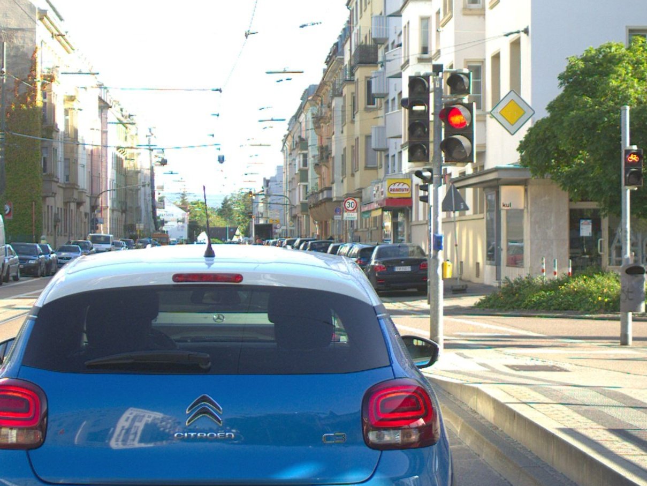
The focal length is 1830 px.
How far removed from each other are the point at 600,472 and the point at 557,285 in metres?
30.9

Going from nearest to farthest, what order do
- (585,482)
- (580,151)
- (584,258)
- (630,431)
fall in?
(585,482) → (630,431) → (580,151) → (584,258)

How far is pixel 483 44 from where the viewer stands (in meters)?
56.9

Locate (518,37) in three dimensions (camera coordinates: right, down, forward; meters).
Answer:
(5.66, -5.92, 53.62)

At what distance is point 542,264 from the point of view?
162ft

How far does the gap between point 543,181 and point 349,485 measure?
43.4m

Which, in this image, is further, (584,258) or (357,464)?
(584,258)

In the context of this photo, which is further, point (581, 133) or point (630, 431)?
point (581, 133)

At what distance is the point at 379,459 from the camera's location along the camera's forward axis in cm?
593

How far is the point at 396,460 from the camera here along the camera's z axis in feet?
20.0

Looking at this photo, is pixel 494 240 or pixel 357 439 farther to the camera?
pixel 494 240

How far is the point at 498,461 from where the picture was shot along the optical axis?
12539 mm

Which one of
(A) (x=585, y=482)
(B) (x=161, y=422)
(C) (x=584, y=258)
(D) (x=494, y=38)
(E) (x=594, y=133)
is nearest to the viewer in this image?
(B) (x=161, y=422)

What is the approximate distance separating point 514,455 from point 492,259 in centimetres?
4754

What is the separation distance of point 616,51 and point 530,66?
10712 mm

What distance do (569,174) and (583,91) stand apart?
76.7 inches

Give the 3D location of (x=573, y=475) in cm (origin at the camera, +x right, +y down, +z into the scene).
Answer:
(148, 137, 1089)

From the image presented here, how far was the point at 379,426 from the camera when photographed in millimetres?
5992

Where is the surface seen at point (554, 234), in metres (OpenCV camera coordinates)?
(6.05, -0.22, 48.41)

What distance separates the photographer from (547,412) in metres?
12.7

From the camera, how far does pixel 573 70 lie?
48427 mm

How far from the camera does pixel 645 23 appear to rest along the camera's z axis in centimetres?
4850

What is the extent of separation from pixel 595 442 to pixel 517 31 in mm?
43508
